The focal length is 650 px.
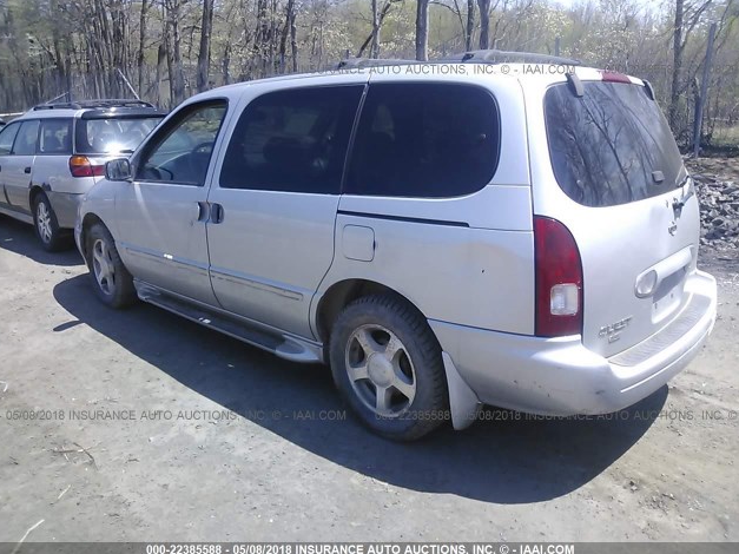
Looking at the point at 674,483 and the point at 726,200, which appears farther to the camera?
the point at 726,200

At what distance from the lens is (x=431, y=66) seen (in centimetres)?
336

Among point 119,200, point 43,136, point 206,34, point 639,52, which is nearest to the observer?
point 119,200

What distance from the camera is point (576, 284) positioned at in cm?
275

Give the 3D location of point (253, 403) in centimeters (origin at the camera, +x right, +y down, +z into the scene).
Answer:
(-71, 78, 400)

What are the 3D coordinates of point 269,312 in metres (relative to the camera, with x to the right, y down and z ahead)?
(-0.62, 0.22, 4.03)

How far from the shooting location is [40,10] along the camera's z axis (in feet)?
100

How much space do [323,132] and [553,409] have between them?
1.94 metres

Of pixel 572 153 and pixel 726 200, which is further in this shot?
pixel 726 200

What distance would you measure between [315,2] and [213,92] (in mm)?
20821

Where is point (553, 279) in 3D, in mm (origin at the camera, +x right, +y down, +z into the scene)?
(771, 13, 2730)

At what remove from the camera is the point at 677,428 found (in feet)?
11.9

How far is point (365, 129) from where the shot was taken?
348 cm

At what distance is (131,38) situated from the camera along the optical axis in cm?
2728

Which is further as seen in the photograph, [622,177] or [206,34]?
[206,34]

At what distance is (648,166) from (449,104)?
1.07 meters

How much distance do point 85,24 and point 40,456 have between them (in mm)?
27259

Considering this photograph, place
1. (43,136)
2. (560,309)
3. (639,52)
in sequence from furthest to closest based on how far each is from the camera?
(639,52) > (43,136) > (560,309)

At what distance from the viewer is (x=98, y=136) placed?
738cm

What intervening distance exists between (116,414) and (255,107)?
2069mm

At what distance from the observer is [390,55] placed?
22.9 metres

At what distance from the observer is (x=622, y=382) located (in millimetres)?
2863

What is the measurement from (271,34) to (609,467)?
22.2 metres
